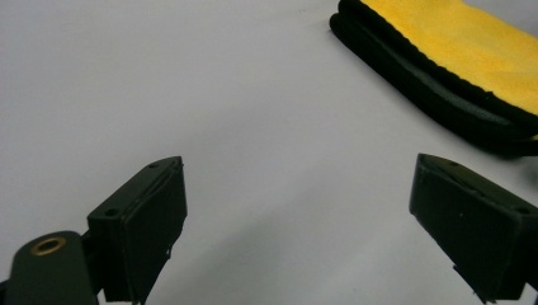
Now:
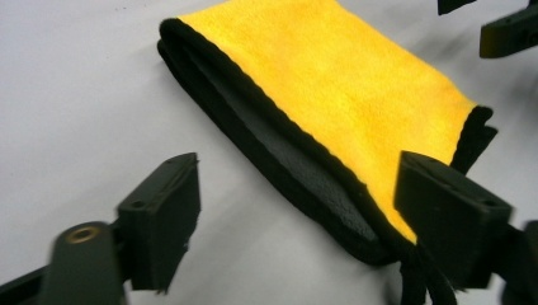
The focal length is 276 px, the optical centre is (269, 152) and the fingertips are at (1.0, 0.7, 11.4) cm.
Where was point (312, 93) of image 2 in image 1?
[444, 47]
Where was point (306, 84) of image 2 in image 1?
[439, 42]
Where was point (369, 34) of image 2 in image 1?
[489, 21]
